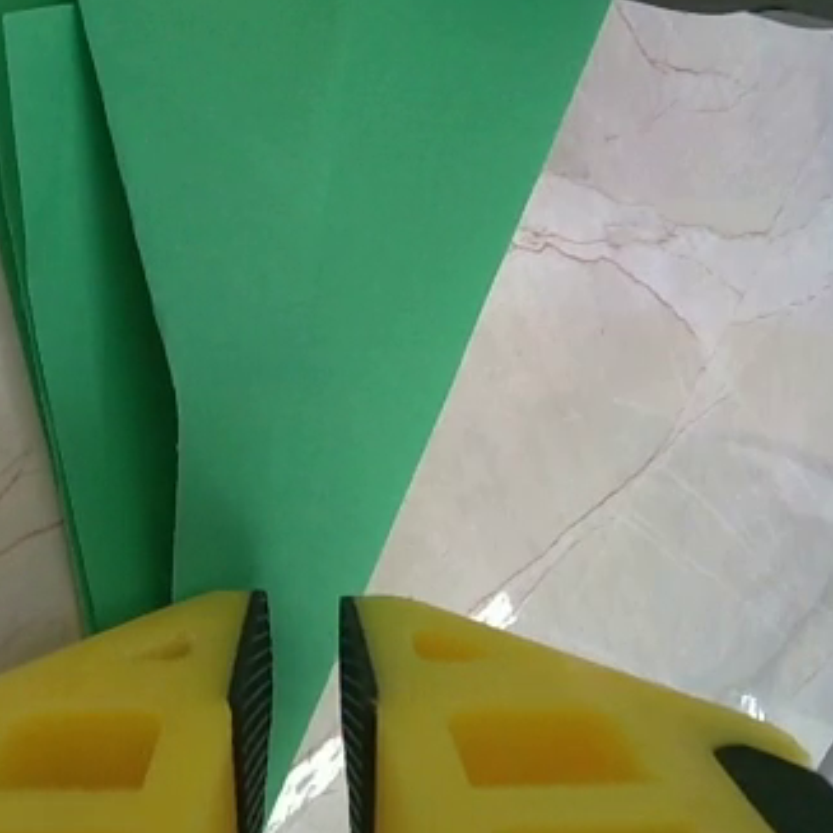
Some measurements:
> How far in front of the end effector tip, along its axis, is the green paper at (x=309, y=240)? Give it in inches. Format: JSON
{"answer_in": 0.8}
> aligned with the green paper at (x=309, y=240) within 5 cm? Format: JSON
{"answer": true}
